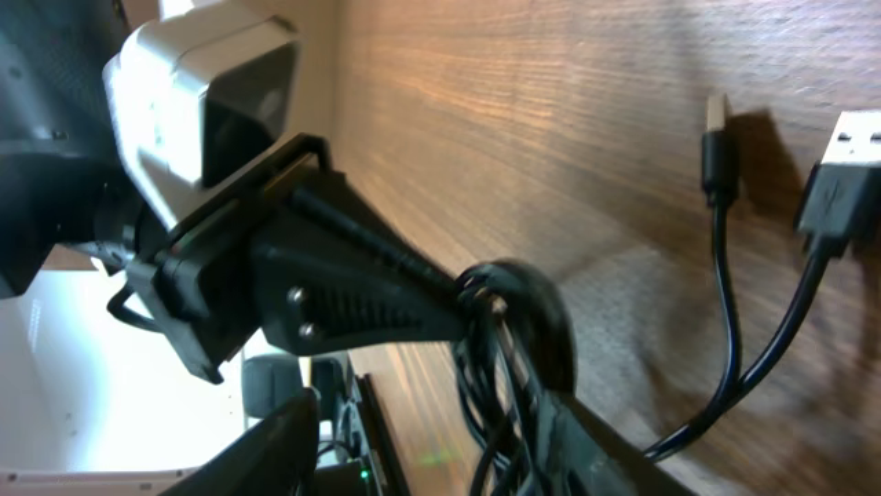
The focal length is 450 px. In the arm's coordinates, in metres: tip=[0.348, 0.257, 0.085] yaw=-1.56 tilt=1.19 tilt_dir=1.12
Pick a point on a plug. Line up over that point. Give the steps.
Plug: pixel (840, 211)
Spot straight below the gripper: (731, 363)
Gap right in the picture ≈ 0.030 m
Gap up in the picture ≈ 0.044 m
Picture right, in the arm's axes = (cos(yaw), sin(yaw)) = (cos(-1.56), sin(-1.56)) = (0.011, -1.000)
Picture up, in the arm's axes = (-sin(yaw), cos(yaw)) = (1.000, 0.011)
Move = gap right · picture right + gap up · picture up = 0.030 · (0.011, -1.000) + 0.044 · (1.000, 0.011) = (0.044, -0.030) m
New position = tip + move = (0.348, 0.257) + (0.044, -0.030) = (0.392, 0.227) m
Distance to move = √(0.044² + (-0.030)²) = 0.053 m
Lined up to begin with (within 0.02 m)? 0.053 ≥ 0.02, so no
